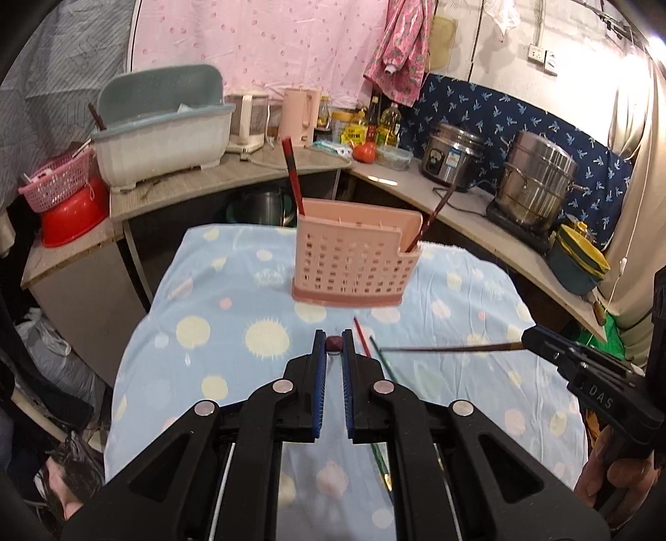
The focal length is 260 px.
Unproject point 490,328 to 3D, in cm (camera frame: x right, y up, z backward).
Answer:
(29.2, -10.9, -40.5)

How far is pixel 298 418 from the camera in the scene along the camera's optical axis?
0.07 meters

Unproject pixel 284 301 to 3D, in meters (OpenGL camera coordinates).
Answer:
(-0.078, -0.048, -0.396)

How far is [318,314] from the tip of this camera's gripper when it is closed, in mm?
260

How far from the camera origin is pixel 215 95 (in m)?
0.60

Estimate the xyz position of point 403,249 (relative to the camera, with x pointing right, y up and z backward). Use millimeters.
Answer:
(115, 36, -413)

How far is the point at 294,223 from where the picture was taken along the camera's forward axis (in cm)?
100.2

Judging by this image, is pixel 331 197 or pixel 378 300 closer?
pixel 378 300

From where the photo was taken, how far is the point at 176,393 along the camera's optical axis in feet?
0.80

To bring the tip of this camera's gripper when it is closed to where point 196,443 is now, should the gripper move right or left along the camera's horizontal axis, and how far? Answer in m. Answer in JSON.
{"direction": "left", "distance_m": 0.033}

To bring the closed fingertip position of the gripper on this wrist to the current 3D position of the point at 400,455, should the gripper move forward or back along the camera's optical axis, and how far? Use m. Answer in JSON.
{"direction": "back", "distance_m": 0.085}

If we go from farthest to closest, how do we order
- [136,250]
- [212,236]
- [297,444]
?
[136,250]
[212,236]
[297,444]

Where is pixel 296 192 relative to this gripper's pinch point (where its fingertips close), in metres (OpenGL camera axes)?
(-0.044, 0.130, -0.169)

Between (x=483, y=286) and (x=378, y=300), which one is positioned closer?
(x=378, y=300)

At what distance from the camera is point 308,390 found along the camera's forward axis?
0.08 m

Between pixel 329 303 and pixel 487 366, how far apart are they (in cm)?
28.4

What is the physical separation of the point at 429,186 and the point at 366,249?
29.47 inches

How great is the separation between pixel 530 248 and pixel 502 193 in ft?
0.74

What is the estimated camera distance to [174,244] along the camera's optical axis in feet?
2.81

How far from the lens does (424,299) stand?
17.64 inches

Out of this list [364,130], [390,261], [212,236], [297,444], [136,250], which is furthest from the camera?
[364,130]

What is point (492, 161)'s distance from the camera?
1002mm

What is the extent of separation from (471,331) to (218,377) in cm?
40.8

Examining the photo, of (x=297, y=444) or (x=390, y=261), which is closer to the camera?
(x=297, y=444)

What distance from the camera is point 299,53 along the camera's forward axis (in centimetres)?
78.6

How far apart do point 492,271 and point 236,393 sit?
57.3cm

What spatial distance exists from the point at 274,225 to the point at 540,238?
99.1 centimetres
